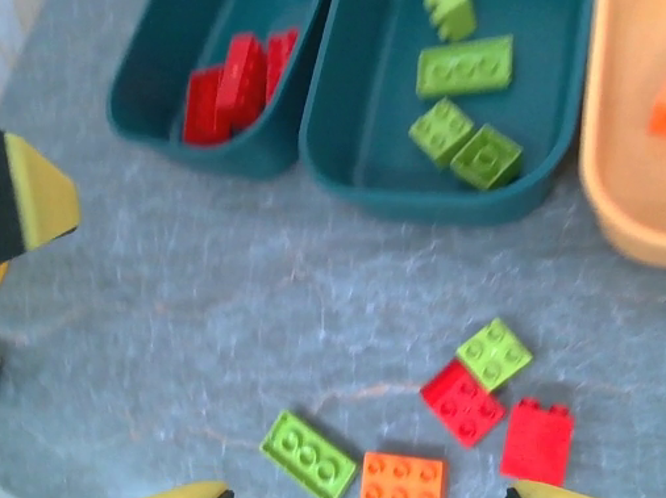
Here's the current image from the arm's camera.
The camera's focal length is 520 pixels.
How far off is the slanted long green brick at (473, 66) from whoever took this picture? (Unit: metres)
It's about 0.354m away.
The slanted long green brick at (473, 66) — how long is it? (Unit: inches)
Around 2.5in long.
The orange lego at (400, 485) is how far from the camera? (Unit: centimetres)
Estimated at 30.0cm.
